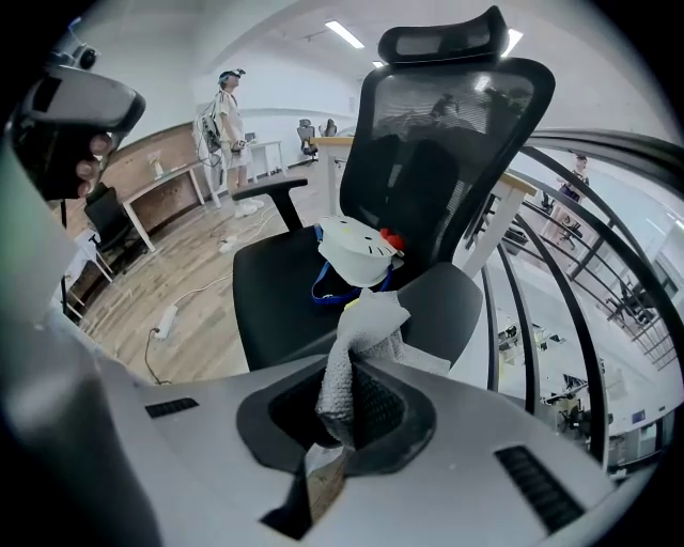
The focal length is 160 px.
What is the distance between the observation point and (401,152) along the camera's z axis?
0.328m

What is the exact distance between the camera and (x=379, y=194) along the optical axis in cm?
42.4

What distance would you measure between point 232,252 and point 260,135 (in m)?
3.036

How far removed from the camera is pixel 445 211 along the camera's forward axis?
0.947ft

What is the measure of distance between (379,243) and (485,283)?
0.724m

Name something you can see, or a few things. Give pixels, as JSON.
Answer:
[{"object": "cloth", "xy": [357, 342]}]

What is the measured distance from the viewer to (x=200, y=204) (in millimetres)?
2116

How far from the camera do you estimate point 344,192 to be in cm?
53.3

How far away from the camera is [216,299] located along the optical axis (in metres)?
0.881

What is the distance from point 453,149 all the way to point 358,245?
287mm

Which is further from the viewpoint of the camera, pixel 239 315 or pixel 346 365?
pixel 239 315

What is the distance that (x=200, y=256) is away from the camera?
1.189 meters

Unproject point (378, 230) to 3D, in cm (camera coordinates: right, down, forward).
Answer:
(10.8, -13.9, 47.8)

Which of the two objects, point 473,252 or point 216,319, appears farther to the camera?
point 216,319

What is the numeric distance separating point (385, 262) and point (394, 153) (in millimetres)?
284

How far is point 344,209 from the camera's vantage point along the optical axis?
1.946 ft

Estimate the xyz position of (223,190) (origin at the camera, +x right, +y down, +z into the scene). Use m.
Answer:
(-2.136, -1.514, 2.288)

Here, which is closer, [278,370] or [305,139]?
[278,370]
